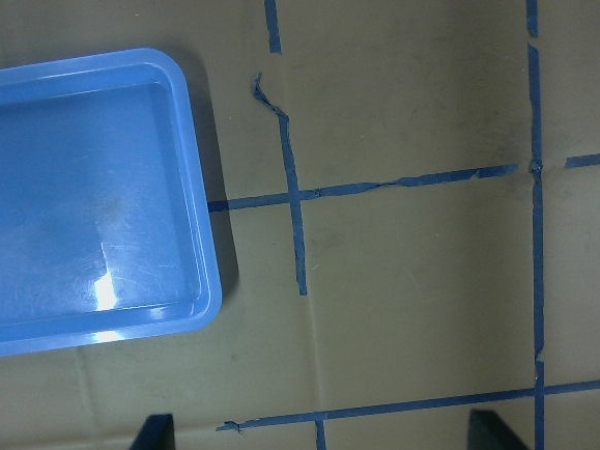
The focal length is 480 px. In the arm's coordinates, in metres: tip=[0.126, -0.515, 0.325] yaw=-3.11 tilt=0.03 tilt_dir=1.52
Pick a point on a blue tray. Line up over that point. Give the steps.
Blue tray: pixel (81, 244)
Where the gripper would land: (298, 263)
Offset right in the image ≈ -0.216 m
Offset up in the image ≈ 0.025 m
Image right, in the arm's axes = (cos(yaw), sin(yaw)) = (cos(-3.11), sin(-3.11)) = (-1.000, -0.032)
Image up, in the arm's axes = (-sin(yaw), cos(yaw)) = (0.032, -1.000)
Move = offset right × image right + offset up × image up = -0.216 × (-1.000, -0.032) + 0.025 × (0.032, -1.000) = (0.217, -0.018) m
New position = tip + move = (0.126, -0.515) + (0.217, -0.018) = (0.343, -0.533) m
Length of the move = √(0.217² + (-0.018)²) = 0.218 m
Lined up before moving (within 0.02 m)? 0.218 ≥ 0.02, so no
